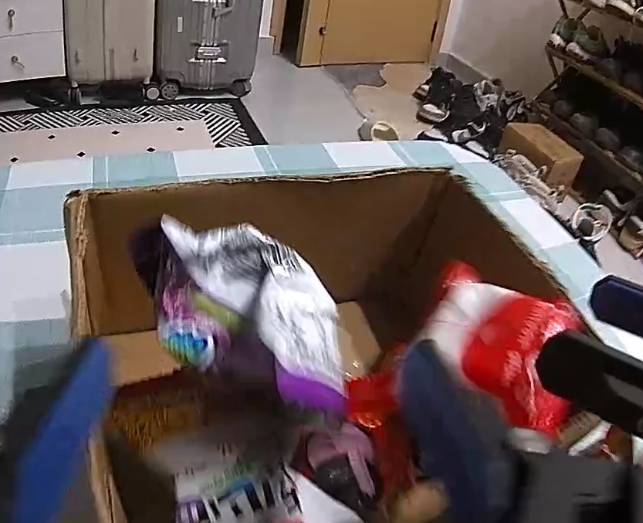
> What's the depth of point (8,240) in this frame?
29.7 cm.
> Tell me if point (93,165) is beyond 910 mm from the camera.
No.
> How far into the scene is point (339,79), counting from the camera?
198.3 cm.
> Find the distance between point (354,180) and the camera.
23.4 cm.
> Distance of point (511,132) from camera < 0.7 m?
No.
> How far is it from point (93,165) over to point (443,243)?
30.8 cm.
